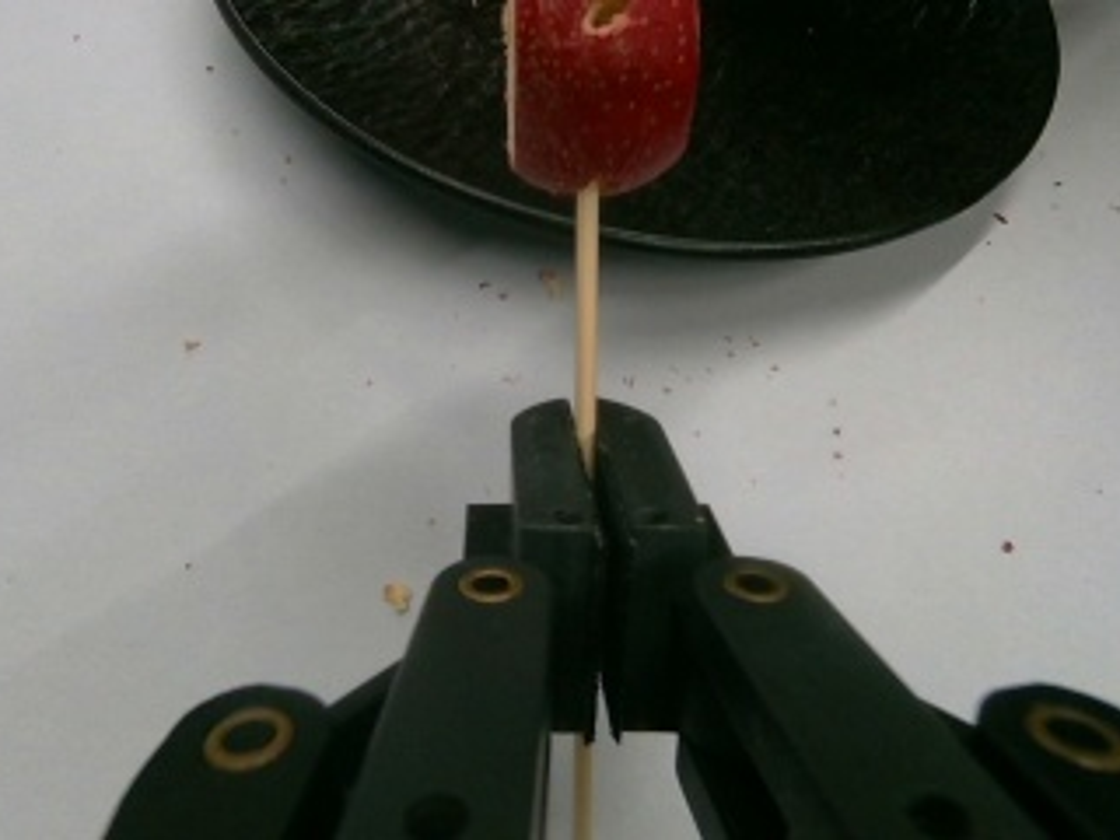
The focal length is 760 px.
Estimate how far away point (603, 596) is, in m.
0.082
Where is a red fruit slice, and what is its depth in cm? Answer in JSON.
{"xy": [600, 61], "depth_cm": 8.5}
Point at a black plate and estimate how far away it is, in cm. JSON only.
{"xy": [873, 106], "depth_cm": 17.8}
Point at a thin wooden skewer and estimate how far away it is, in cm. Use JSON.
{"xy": [586, 225], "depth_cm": 9.4}
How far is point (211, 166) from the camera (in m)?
0.163
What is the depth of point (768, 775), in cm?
5.6
